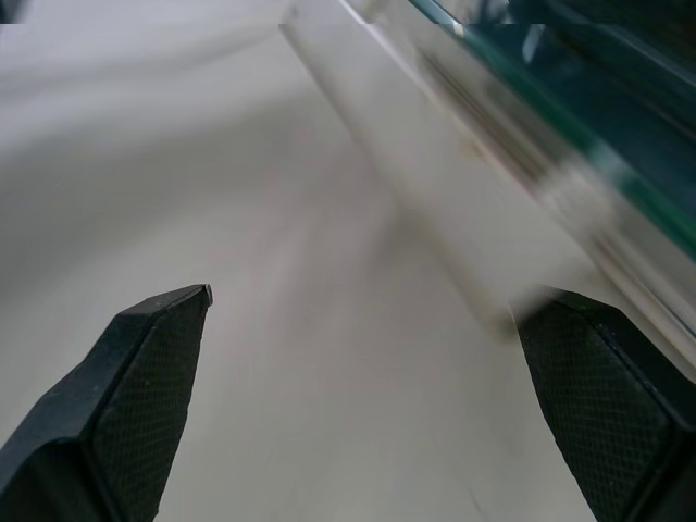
Query: Where along the depth axis is the spot at pixel 626,492, counting from the camera?
a. 14 centimetres
b. 6 centimetres
Result: b.
Query: Estimate the true distance between the spot at pixel 626,492 and the spot at pixel 134,332.
a. 8 centimetres
b. 5 centimetres
c. 3 centimetres
Result: a.
Query: How far away does the spot at pixel 611,318 sit from the point where this was shot?
a. 7 centimetres
b. 10 centimetres
Result: a.
Query: How much distance lies between the spot at pixel 112,325 and the spot at pixel 611,318, point to point?
a. 17 centimetres
b. 9 centimetres
c. 2 centimetres
d. 4 centimetres
Result: b.
Query: Need depth of the spot at pixel 644,365 from the camera. Round it.
Result: 6 centimetres.
